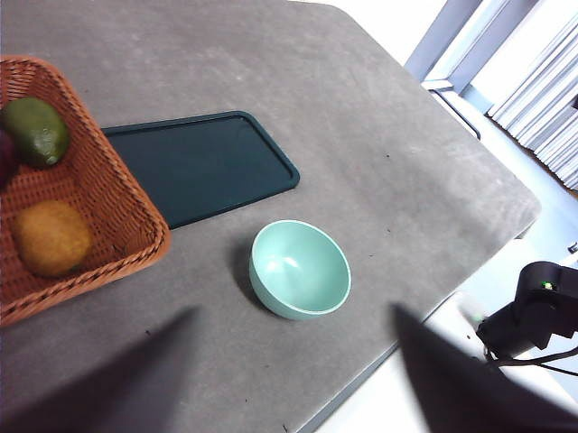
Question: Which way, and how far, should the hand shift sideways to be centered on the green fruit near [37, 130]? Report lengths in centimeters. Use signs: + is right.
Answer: -25.5

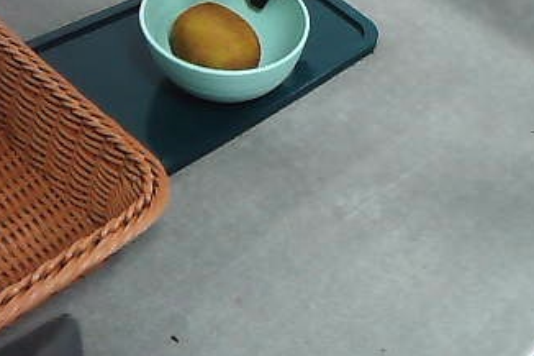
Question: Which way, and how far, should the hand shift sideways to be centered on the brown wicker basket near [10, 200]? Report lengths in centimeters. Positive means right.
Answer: -21.7

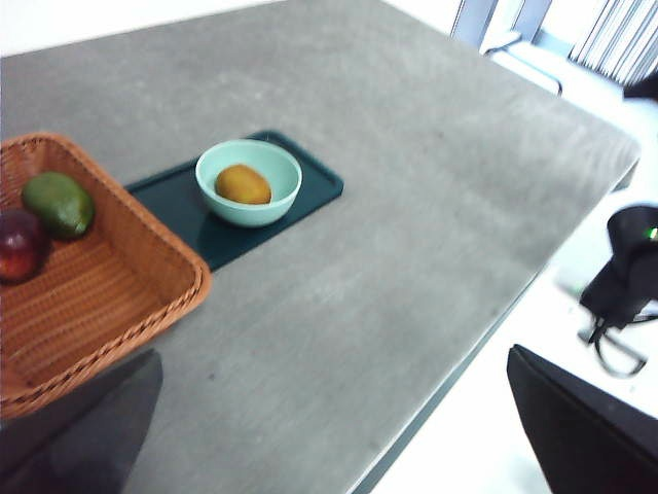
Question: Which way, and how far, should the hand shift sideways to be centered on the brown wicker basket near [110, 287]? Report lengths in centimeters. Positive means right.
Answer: -22.4

